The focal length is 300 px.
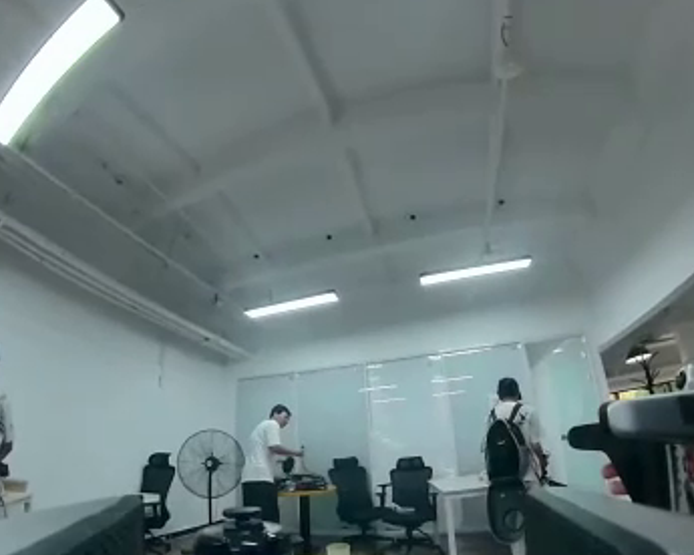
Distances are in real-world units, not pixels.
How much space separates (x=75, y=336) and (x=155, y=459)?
175.2cm

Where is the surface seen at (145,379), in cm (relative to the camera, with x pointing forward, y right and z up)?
(342.6, -268.9, -122.0)

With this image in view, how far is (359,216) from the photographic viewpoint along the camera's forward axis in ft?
13.13

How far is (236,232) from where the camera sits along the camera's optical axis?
159.81 inches

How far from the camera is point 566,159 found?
321.5 centimetres

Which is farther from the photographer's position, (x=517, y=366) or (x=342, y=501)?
(x=517, y=366)

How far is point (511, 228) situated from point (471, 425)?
274.5cm

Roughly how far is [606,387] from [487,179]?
3323 mm

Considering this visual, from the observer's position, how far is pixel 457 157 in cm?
331.2

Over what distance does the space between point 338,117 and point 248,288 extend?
3058mm

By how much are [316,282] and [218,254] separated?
5.161 feet

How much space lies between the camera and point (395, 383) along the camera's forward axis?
4.24m

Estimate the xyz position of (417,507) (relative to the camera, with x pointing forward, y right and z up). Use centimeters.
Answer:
(277.2, 83.4, -262.0)

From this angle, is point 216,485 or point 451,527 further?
point 216,485

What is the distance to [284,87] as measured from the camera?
8.491 feet

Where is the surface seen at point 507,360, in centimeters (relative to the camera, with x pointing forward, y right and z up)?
(392.9, 233.4, -111.8)

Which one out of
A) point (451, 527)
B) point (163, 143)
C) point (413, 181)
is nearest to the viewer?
point (451, 527)

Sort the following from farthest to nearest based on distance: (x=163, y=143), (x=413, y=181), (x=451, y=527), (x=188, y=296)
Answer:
(x=188, y=296) → (x=413, y=181) → (x=163, y=143) → (x=451, y=527)

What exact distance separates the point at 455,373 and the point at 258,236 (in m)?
3.39

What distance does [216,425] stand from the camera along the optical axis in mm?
4381

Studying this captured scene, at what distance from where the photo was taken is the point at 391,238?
4.06 metres

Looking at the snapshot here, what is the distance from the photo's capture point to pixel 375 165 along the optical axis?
3.40 meters

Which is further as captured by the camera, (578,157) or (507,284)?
(507,284)
